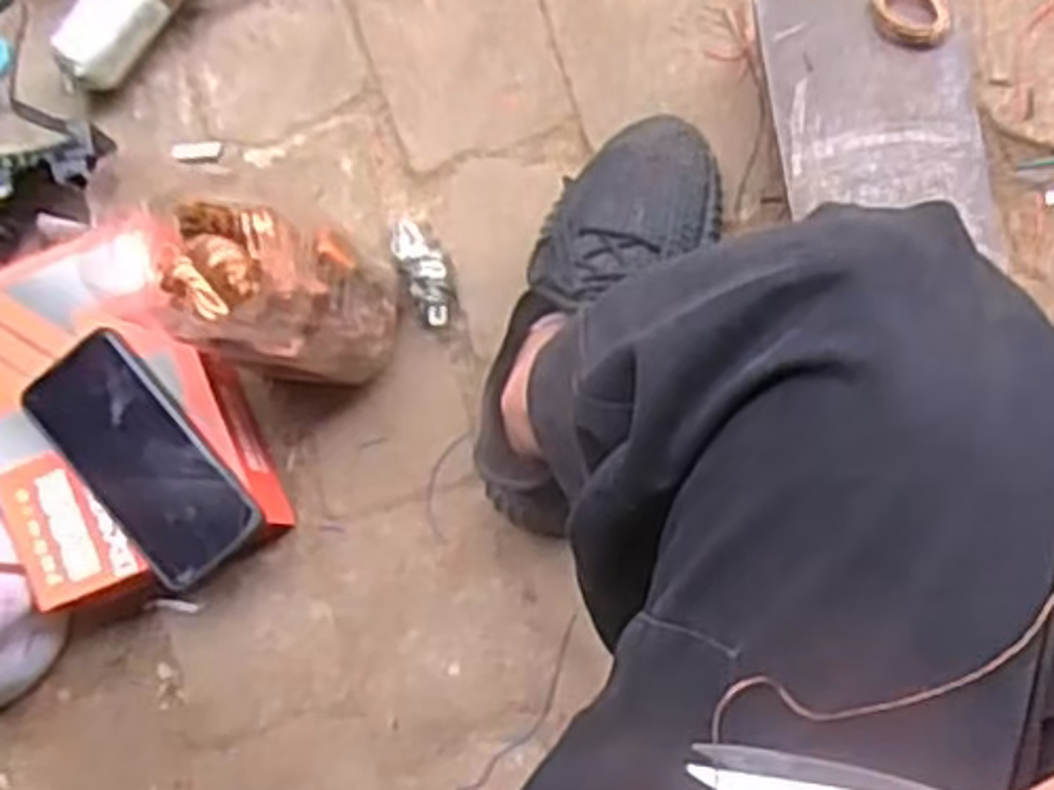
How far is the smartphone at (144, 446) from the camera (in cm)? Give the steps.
Edges: (64, 355), (227, 567)
Real size across the view ≈ 16.3 cm
Size in the image = √((227 - 64)² + (567 - 355)²) = 267 px
Focal length ≈ 1230 px
Depth = focal length × real size / size in the image = 1230 × 16.3 / 267 = 75.1 cm
